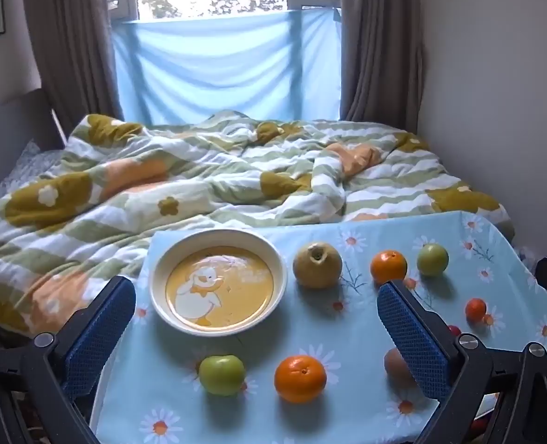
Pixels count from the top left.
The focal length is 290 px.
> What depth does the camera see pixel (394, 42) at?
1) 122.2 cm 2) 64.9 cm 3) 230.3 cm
1
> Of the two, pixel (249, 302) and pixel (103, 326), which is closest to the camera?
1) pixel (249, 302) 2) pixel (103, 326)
2
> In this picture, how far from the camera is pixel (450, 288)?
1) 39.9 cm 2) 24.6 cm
1
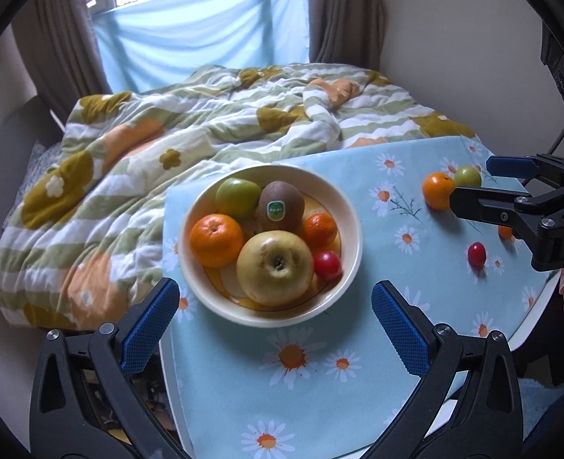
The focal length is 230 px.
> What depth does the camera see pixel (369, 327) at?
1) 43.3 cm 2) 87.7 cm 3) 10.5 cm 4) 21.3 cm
4
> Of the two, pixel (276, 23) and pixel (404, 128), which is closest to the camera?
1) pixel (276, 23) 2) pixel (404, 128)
2
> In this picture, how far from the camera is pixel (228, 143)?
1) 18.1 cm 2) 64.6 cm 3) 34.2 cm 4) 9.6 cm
2
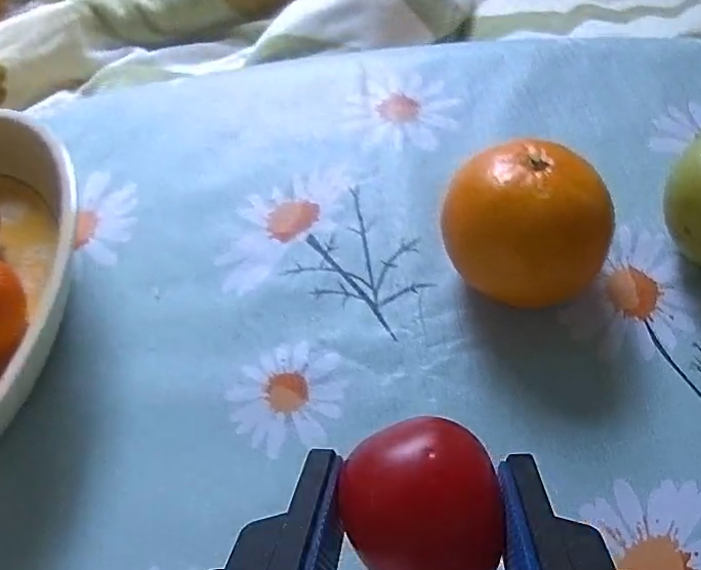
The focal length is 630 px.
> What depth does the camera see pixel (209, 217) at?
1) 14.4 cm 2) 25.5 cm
2
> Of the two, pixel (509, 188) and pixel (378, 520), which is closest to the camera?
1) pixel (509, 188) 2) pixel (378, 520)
2
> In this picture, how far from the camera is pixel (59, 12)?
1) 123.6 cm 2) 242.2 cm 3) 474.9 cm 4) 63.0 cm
4
